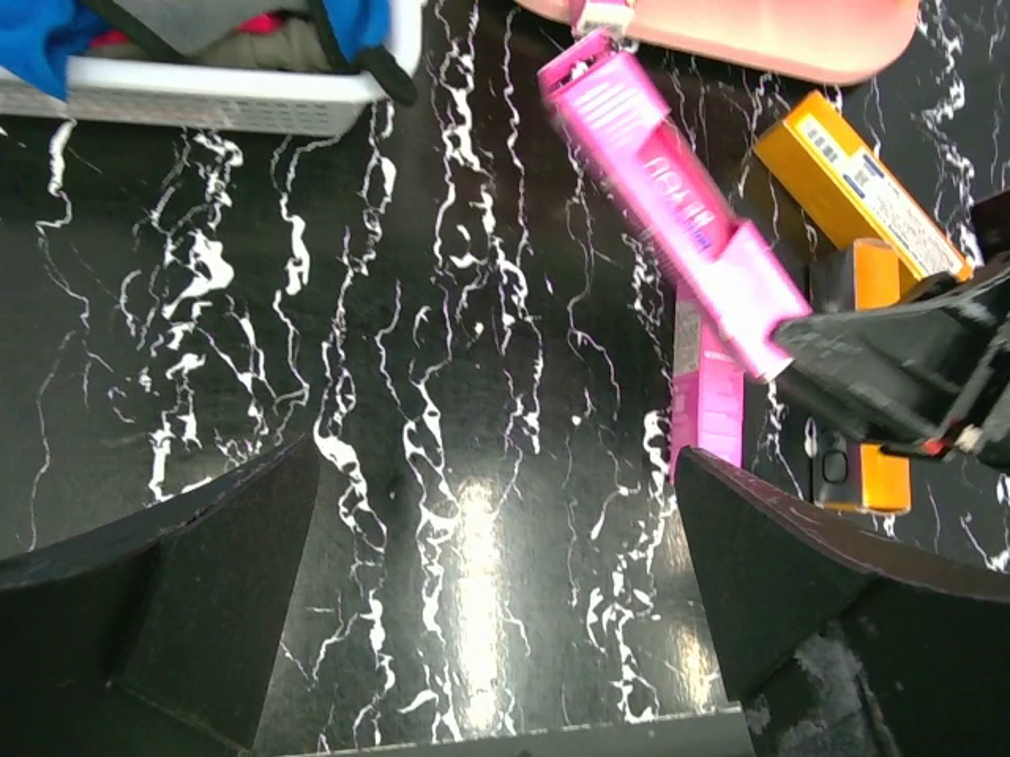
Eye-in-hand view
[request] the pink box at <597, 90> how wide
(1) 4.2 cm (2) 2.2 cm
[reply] (1) 4.2 cm
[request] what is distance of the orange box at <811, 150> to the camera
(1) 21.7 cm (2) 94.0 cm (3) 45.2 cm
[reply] (3) 45.2 cm
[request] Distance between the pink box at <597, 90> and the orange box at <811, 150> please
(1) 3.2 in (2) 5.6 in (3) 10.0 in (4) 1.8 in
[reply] (3) 10.0 in
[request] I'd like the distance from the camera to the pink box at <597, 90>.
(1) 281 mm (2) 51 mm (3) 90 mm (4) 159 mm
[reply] (1) 281 mm
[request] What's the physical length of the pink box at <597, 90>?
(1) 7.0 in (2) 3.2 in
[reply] (1) 7.0 in
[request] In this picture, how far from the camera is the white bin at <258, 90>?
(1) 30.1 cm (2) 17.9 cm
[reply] (1) 30.1 cm
